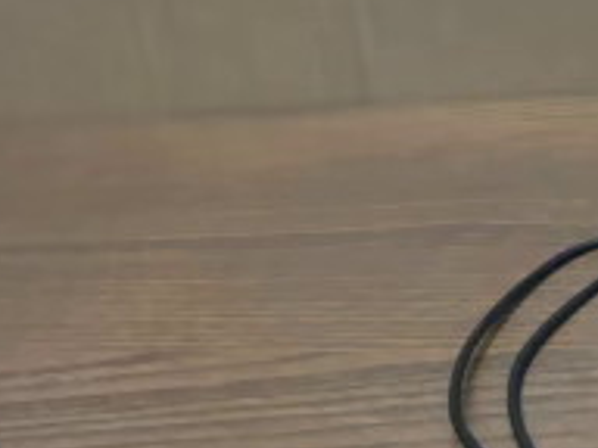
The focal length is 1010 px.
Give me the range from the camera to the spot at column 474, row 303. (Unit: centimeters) 44.0cm.
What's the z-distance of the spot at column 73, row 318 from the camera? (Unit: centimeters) 50.1cm.
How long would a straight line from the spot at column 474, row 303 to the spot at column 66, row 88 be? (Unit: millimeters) 382mm.
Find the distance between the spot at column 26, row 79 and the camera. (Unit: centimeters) 72.4cm.
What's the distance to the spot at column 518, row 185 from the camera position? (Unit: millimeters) 525mm.
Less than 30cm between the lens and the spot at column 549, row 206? No.
